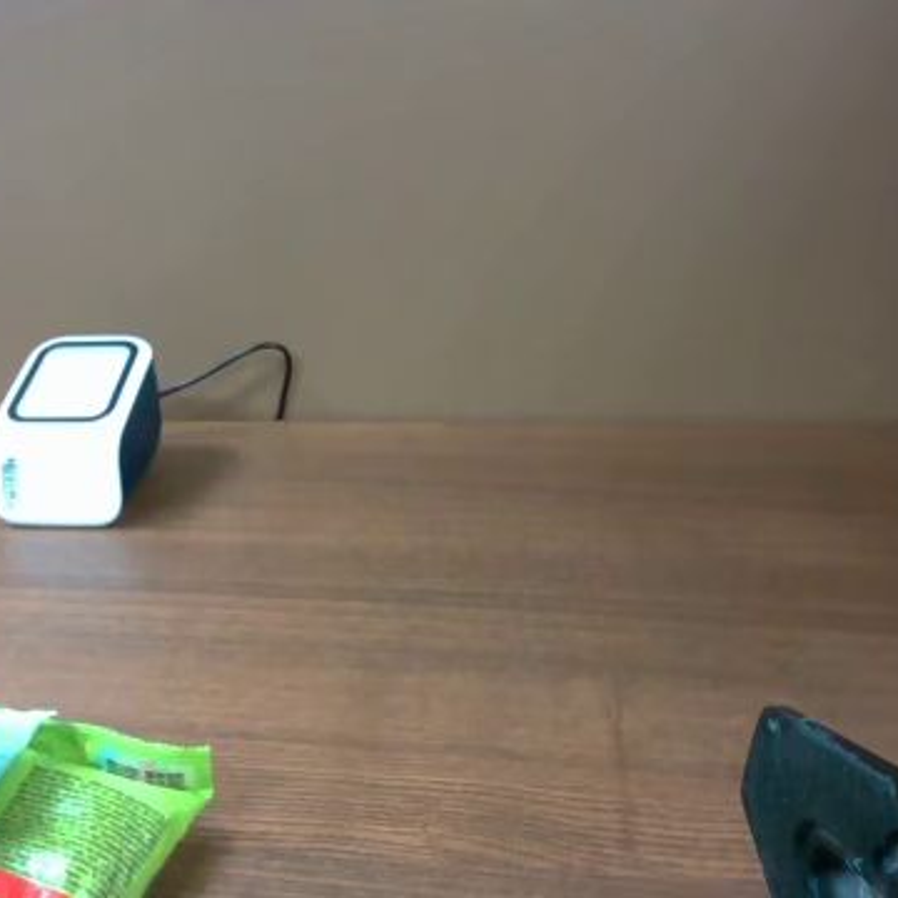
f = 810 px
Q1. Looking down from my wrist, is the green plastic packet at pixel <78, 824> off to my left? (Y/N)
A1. Y

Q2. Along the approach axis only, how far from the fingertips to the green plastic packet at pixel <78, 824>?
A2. Roughly 11 centimeters.

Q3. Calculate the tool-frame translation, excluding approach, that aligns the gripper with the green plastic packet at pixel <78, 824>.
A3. 9 centimeters left; 15 centimeters down.

